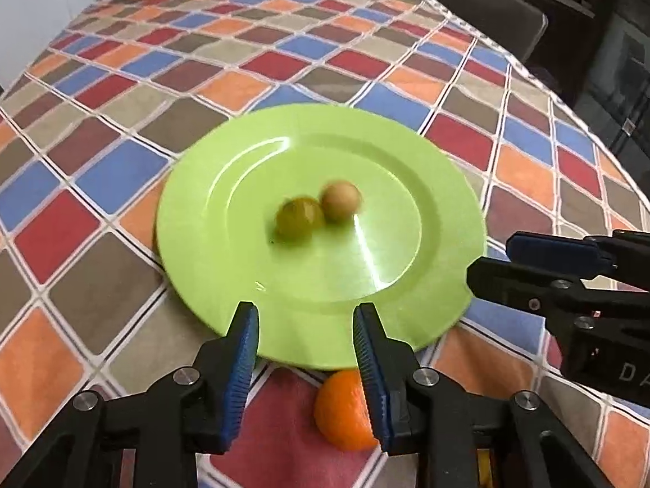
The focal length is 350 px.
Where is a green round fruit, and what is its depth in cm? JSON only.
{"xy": [299, 217], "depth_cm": 20.5}
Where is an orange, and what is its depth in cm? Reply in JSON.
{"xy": [342, 410], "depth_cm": 13.4}
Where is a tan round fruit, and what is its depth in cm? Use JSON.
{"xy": [341, 199], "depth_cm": 22.2}
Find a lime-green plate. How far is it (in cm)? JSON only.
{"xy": [366, 157], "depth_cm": 27.7}
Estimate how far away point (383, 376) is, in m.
0.077
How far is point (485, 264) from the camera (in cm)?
13.8
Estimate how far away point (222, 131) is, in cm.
26.5
